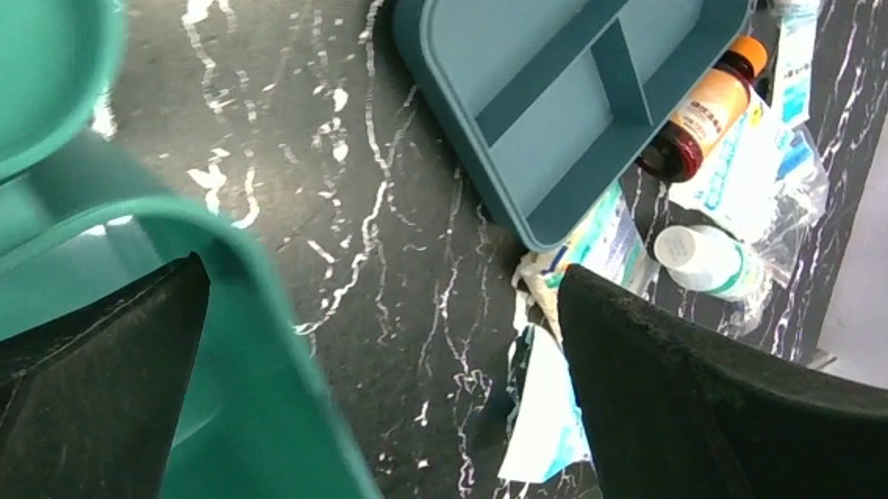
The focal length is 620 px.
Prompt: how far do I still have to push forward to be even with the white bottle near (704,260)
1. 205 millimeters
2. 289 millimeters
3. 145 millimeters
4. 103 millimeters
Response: 3

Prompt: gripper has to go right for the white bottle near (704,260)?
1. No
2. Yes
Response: 2

